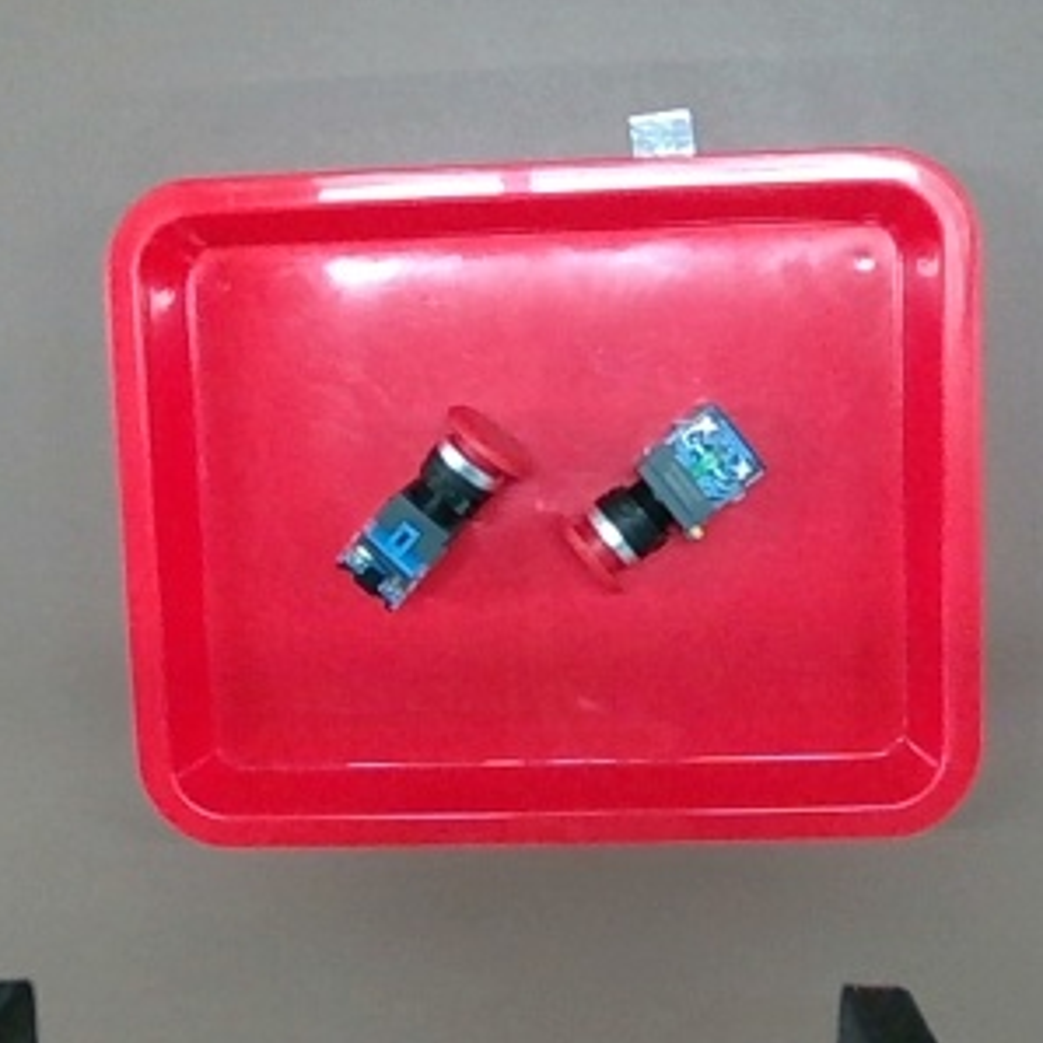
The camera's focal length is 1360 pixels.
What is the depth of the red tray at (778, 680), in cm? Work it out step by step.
Physical span ~ 32.8 cm
Edge pixels: (124, 515), (977, 489)
Span in the image = sqrt((977 - 124)**2 + (515 - 489)**2) = 853 px
Depth = focal length * physical span / span in the image = 1360 * 32.8 / 853 = 52.3 cm
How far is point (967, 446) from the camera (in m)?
0.512
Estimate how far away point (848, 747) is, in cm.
55.3
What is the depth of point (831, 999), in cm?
56.9
